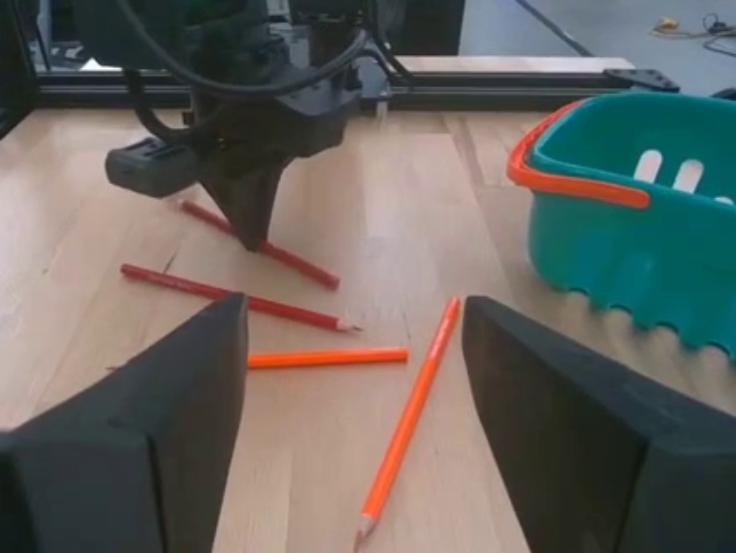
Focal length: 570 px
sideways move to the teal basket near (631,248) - 17.4 cm to the right
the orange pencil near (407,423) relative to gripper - 4.3 cm to the right, 13.4 cm down, 14.3 cm forward
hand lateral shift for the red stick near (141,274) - 12.3 cm to the left
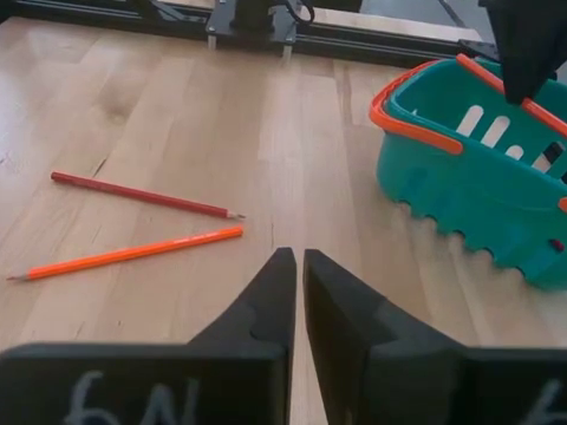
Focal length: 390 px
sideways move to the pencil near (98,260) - 12.9 cm to the left
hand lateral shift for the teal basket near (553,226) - 19.4 cm to the right
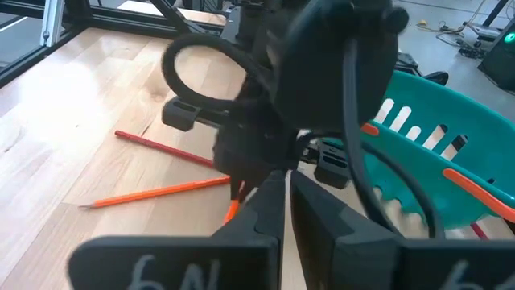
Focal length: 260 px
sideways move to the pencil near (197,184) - 8.1 cm to the left
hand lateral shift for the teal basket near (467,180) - 17.8 cm to the right
